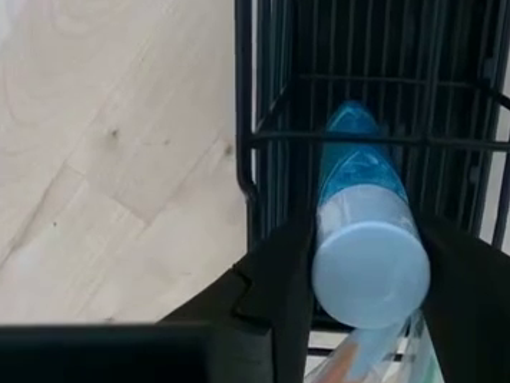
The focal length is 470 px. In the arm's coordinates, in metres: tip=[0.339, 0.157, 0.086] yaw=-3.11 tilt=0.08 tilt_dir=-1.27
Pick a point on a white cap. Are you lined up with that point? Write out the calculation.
White cap: at (371, 271)
Where the gripper would land: (361, 226)
Gap right in the image ≈ 0.000 m
Gap up in the image ≈ 0.004 m
Image right, in the arm's axes = (cos(yaw), sin(yaw)) = (cos(-3.11), sin(-3.11)) = (-1.000, -0.032)
Image up, in the arm's axes = (-sin(yaw), cos(yaw)) = (0.032, -1.000)
Move = gap right * image right + gap up * image up = 0.000 * (-1.000, -0.032) + 0.004 * (0.032, -1.000) = (0.000, -0.004) m
Target = tip + move = (0.339, 0.157) + (0.000, -0.004) = (0.339, 0.153) m
Distance to move = sqrt(0.000^2 + (-0.004)^2) = 0.004 m
Lined up (within 0.02 m)? 0.004 < 0.02, so yes
